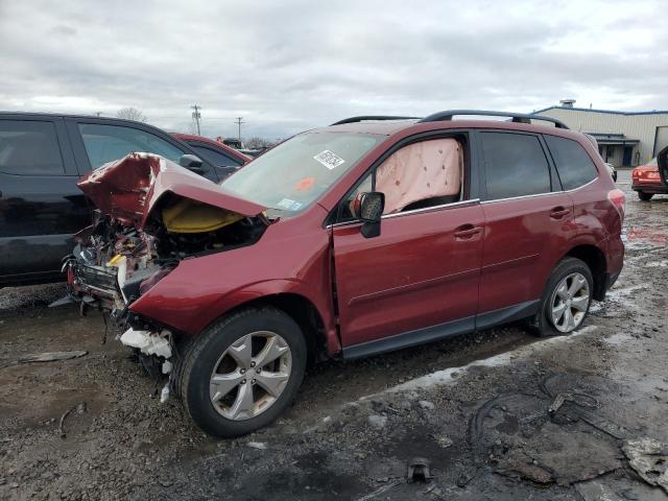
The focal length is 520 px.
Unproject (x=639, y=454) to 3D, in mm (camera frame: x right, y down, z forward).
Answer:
(1650, 1103, 2834)

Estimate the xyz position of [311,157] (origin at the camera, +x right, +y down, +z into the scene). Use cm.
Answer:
(-16, -66, 368)

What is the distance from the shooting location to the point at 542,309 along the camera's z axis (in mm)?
4363

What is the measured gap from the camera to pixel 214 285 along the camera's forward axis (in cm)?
273

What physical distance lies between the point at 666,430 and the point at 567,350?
1.22m

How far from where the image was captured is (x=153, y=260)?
2998 millimetres

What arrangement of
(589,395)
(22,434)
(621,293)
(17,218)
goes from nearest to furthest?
(22,434) < (589,395) < (17,218) < (621,293)

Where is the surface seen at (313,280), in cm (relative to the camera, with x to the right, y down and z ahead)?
(-12, 17, 303)

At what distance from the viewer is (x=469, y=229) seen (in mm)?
3578

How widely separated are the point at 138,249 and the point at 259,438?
135 cm

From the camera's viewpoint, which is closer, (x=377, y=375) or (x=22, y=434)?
(x=22, y=434)

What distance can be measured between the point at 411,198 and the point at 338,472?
1.76 meters

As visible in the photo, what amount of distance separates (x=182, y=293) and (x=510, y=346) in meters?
2.87

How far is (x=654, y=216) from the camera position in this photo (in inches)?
462

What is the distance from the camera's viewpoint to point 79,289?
11.7 ft

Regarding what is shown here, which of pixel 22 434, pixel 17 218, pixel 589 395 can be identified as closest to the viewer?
pixel 22 434

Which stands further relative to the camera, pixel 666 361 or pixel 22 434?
pixel 666 361

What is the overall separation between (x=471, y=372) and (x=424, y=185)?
141 cm

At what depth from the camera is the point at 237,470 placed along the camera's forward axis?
271cm

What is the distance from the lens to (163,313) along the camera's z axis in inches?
104

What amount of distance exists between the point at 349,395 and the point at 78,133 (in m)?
3.45

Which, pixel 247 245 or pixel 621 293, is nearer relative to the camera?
pixel 247 245

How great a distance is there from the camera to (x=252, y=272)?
283 centimetres
